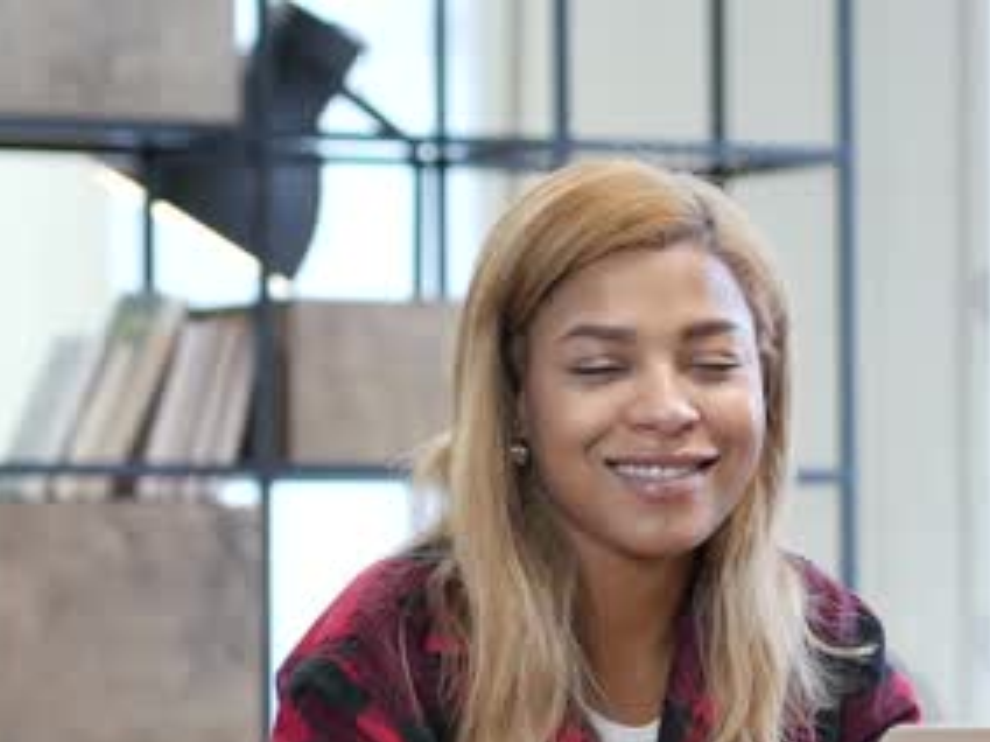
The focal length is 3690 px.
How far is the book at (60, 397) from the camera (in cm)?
577.7
